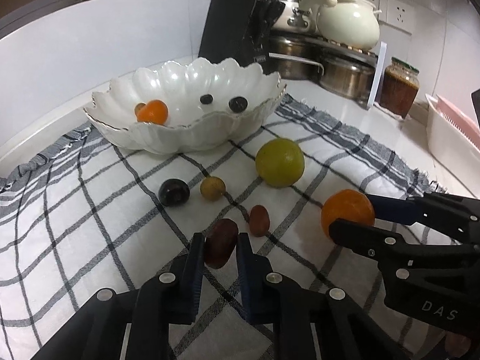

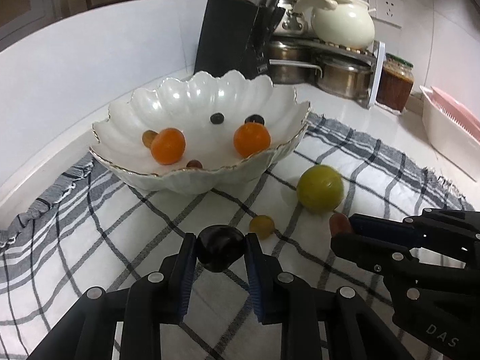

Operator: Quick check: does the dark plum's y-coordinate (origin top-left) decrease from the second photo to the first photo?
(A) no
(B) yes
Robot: B
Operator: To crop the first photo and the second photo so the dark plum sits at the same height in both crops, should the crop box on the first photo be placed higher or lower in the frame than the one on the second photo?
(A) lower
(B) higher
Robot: B
